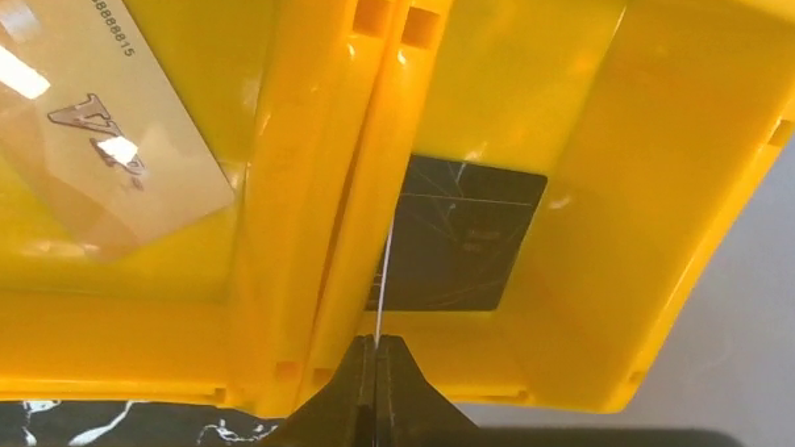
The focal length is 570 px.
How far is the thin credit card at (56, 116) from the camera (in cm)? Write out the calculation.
Physical span: about 5.3 cm
Edge pixels: (2, 148), (155, 59)
Apparent span = sqrt((155 - 2)^2 + (148 - 59)^2) = 177 px
Depth = focal length * physical span / apparent span = 570 * 5.3 / 177 = 17.1 cm
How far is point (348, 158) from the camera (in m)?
0.12
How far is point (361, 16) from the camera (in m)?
0.11
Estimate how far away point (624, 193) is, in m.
0.20
